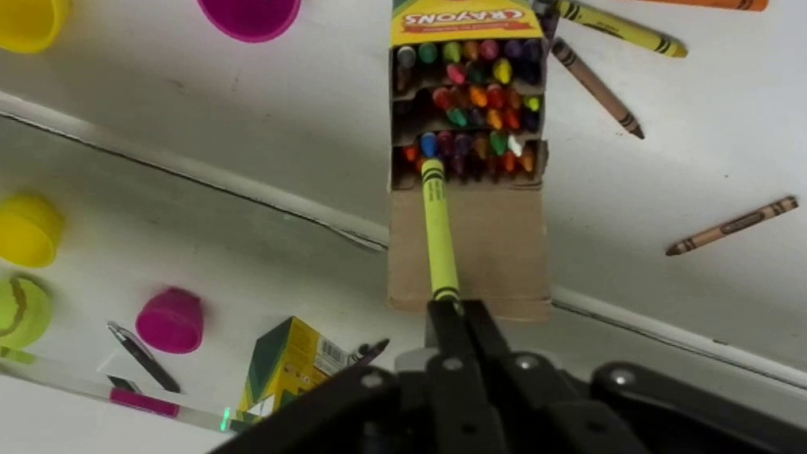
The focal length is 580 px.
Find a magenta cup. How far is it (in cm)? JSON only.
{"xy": [250, 1], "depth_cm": 34.1}
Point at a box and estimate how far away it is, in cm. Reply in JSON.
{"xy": [455, 13], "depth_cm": 30.0}
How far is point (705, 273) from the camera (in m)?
0.46
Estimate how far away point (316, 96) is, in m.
0.39
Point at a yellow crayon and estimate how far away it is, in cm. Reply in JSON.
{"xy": [436, 223], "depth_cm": 20.4}
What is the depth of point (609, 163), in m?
0.41
